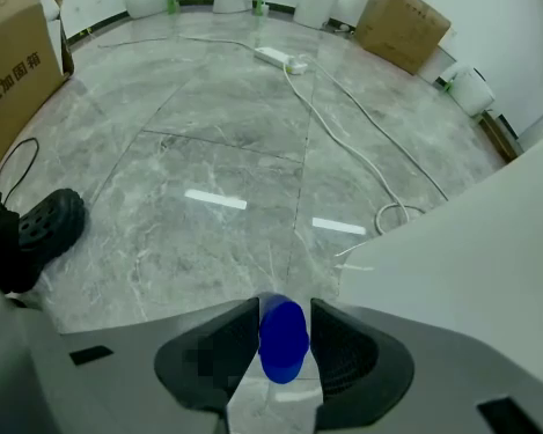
**From where this photo was taken, how far away is the point at x=366, y=230? Give it in inches.**
Relative to the camera, the point at x=366, y=230 sits at a depth of 12.9 inches.

**Locate the marble floor and estimate the distance from the camera (inches). Write 'absent' for anything that's not in the picture.**
x=207, y=145, 14.0 inches

